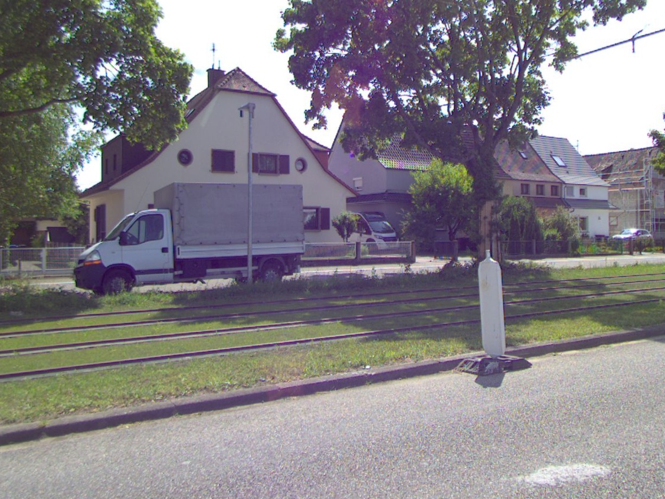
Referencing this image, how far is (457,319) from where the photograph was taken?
9719 mm

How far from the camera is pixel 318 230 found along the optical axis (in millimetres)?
33181

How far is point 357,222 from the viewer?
3870 centimetres

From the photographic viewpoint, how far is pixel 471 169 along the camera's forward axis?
2141 cm

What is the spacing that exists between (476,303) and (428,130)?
14.3 m

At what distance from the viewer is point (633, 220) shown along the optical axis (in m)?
57.3

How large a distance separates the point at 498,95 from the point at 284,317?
18407 mm

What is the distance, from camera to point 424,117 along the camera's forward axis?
20936 millimetres

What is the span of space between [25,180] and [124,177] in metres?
8.62

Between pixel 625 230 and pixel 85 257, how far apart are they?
146 ft

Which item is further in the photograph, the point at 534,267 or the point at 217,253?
the point at 534,267

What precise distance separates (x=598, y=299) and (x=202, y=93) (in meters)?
25.6

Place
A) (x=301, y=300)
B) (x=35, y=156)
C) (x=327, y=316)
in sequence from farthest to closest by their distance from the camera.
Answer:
(x=35, y=156), (x=301, y=300), (x=327, y=316)

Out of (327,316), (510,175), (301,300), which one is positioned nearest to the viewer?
(327,316)

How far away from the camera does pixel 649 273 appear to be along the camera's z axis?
1943cm

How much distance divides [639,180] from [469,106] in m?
41.8

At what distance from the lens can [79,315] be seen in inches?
415

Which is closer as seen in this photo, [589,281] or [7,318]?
[7,318]

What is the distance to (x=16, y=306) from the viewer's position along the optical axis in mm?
11433

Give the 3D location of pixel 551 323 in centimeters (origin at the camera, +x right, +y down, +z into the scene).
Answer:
(331, 108, 882)

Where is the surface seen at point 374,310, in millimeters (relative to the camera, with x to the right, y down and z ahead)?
(765, 1061, 10735)

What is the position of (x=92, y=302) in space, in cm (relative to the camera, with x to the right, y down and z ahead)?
(-493, 102, 1202)

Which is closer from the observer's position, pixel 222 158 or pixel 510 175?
pixel 222 158
